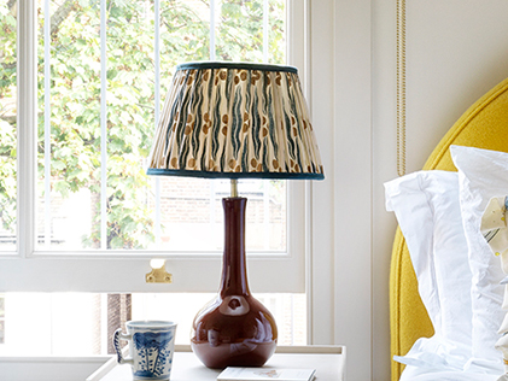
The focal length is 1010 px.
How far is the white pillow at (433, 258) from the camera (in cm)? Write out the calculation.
Endpoints: (423, 170), (436, 369)
True size ≈ 38.8 cm
Size in pixels = √((436 − 423)² + (369 − 170)²) = 199 px
Depth = focal length × true size / size in pixels = 1010 × 38.8 / 199 = 196.9 cm
